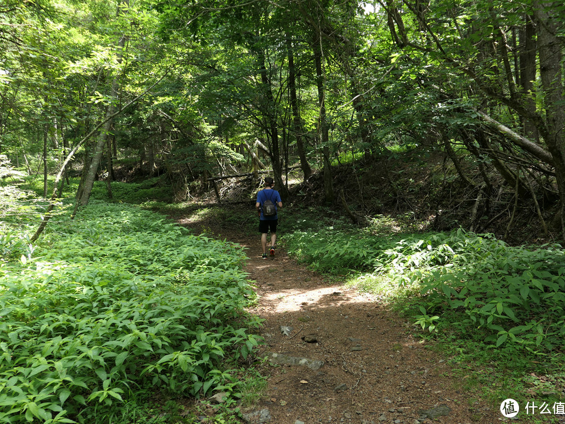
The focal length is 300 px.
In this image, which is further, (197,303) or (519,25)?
(519,25)

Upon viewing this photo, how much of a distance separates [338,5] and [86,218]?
9.63 m

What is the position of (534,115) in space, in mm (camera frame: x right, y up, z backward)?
(4230, 1622, -5054)

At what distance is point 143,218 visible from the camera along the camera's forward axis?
10.5 m

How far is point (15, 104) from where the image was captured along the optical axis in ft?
32.6

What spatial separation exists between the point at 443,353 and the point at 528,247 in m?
3.51

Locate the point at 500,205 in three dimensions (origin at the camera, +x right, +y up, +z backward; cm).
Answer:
(586, 16, -809)

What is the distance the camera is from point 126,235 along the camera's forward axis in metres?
7.47

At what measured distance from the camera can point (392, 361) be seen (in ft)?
11.6

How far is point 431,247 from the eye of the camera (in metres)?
5.62

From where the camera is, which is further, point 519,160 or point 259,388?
point 519,160

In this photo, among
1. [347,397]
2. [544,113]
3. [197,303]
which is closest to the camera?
[347,397]

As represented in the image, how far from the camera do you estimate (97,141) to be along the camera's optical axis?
1413 centimetres

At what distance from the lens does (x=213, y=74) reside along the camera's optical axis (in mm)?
11572

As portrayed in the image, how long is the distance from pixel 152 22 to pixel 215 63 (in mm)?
2880

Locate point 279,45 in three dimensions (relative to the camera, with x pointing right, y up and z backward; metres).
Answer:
(-0.12, 6.09, -11.01)

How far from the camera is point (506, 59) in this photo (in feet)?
19.5

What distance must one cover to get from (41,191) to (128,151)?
11.2m

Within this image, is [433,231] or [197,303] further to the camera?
[433,231]

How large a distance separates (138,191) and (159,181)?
4.97 ft

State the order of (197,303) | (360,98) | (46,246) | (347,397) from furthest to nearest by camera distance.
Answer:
(360,98)
(46,246)
(197,303)
(347,397)

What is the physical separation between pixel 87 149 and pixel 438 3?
15505 mm

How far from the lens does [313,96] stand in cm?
1457
